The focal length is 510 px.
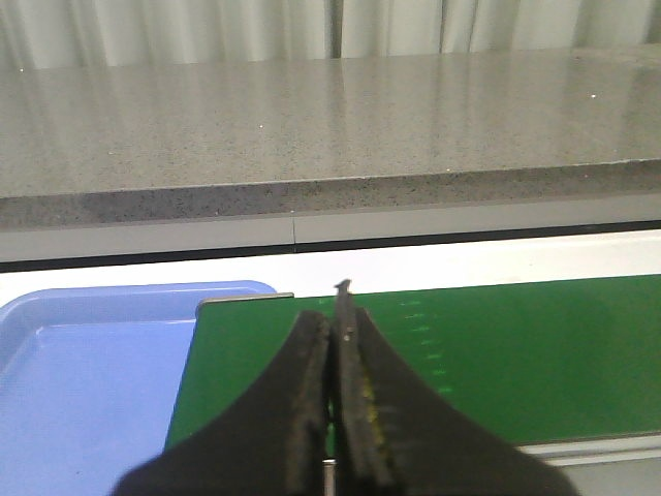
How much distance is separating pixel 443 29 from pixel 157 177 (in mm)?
754

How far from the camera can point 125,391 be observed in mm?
423

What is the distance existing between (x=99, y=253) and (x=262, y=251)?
18.5 centimetres

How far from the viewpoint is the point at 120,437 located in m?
0.384

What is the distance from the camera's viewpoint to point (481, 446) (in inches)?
2.56

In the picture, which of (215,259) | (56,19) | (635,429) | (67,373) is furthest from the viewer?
(56,19)

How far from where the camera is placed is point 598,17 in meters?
1.106

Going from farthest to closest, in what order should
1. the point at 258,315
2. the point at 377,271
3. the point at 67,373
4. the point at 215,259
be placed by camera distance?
the point at 215,259 > the point at 377,271 > the point at 67,373 > the point at 258,315

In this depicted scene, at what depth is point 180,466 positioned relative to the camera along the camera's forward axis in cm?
6.0

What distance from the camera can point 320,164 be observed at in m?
0.592

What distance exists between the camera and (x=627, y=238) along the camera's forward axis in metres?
0.609

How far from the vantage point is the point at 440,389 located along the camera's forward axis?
0.330 meters

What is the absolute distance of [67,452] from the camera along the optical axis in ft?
1.228

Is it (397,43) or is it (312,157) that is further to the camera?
(397,43)

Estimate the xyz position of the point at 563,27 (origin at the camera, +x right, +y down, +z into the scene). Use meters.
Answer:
(0.492, -0.419, 1.084)

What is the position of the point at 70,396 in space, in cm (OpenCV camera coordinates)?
(-21.4, 14.1, 42.0)

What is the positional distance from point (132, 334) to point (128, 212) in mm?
144

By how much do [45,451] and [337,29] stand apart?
924 millimetres

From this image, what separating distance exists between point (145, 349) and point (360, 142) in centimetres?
35.7

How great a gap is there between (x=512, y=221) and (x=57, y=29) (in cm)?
97.6

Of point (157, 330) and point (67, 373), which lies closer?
point (67, 373)

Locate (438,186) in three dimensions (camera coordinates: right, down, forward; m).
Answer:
(0.120, -0.043, 0.566)

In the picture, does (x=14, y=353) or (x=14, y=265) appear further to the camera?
(x=14, y=265)
